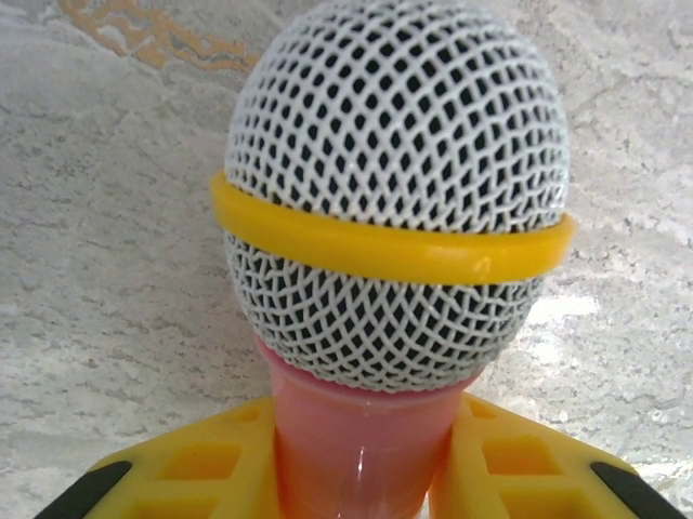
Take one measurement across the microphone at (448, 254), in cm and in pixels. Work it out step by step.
Real size ≈ 4.7 cm
Endpoints: (229, 268), (567, 247)
Size in the image = √((567 - 229)² + (268 - 247)²) = 339 px
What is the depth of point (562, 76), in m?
0.09
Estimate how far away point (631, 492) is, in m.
0.06
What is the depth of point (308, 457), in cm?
6.9
